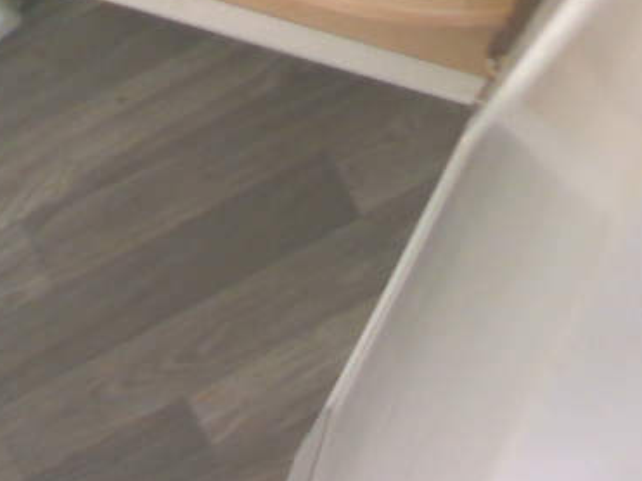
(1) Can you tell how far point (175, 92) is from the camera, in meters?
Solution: 0.901 meters
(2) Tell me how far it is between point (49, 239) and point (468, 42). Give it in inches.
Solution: 15.3 inches
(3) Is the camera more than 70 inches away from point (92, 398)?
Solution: no
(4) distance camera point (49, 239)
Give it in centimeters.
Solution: 90.6 centimeters
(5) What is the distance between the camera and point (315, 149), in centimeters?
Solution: 89.5 centimeters
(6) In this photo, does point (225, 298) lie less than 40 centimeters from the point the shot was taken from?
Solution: no
